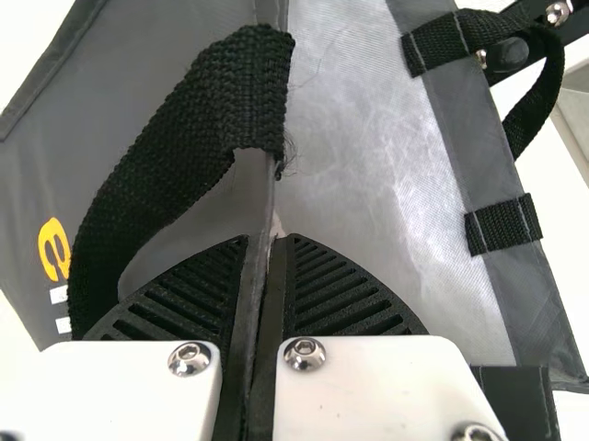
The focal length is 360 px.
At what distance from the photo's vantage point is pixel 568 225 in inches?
15.98

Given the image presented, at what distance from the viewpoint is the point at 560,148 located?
0.367m
